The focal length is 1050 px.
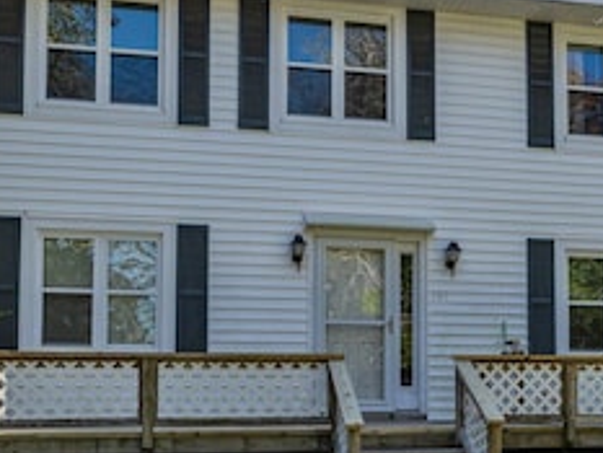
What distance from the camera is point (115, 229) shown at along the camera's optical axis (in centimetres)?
1114

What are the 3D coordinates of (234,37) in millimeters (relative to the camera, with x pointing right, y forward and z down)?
(-685, 11556, -2017)

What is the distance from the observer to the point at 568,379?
9558mm

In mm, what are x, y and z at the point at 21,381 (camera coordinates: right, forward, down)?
(-2343, 9436, 1333)

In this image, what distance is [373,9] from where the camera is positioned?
11.9 meters

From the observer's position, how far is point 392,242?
11.6 m

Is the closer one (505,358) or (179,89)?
(505,358)

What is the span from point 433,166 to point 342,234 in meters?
1.28

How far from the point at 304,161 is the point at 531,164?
8.62 feet

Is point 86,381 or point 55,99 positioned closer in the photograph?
point 86,381

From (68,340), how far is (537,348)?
16.2ft

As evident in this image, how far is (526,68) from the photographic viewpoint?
1202cm

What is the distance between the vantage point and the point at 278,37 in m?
11.7

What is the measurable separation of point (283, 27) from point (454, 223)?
9.35 ft

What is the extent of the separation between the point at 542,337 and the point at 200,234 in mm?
3913

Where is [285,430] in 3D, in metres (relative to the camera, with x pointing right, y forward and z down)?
(-0.12, 9.38, 1.81)

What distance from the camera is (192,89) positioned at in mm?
11377

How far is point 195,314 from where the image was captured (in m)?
11.0

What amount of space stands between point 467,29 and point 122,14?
3.76 meters

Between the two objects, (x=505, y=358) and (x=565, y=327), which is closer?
(x=505, y=358)

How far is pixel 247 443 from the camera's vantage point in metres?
9.38
